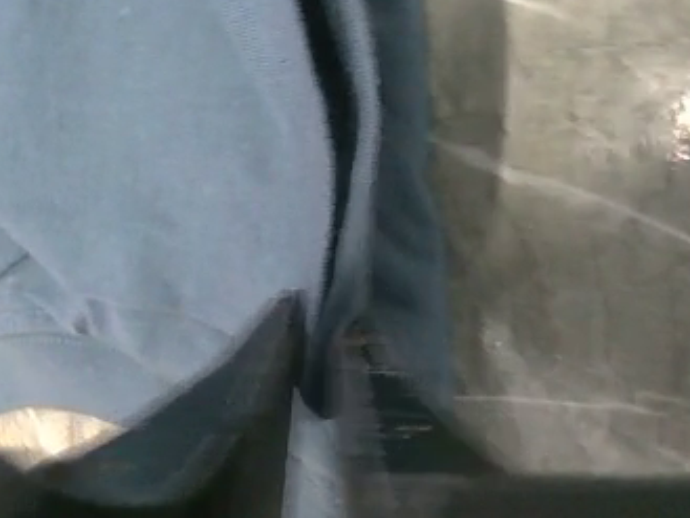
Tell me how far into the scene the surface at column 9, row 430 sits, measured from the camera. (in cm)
It's roughly 26.1 cm from the lens.
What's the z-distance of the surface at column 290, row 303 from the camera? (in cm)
Depth: 14.4 cm.
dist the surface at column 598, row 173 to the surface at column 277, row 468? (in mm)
~82 mm
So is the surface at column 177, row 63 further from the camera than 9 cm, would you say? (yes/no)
Yes
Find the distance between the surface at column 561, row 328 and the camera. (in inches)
About 6.1 in.
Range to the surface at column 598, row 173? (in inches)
About 5.7 in from the camera.
